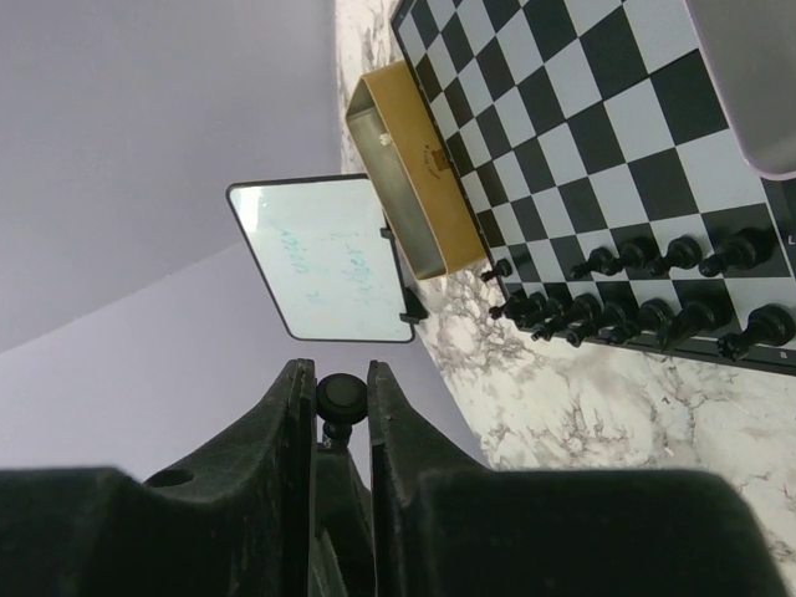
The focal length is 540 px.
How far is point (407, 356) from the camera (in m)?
0.92
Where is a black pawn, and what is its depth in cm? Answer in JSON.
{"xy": [743, 251], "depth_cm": 21.6}
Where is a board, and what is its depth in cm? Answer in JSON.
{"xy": [311, 220], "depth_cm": 70.3}
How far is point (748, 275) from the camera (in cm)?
22.8
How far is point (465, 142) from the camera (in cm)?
41.1
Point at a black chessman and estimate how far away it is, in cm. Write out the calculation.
Location: (772, 326)
Edge pixels: (717, 345), (792, 319)
Apparent span = sqrt((792 - 717)**2 + (345 - 319)**2) = 79 px
Real span ~ 3.1 cm
Distance = focal length * real span / apparent span = 540 * 3.1 / 79 = 21.2 cm
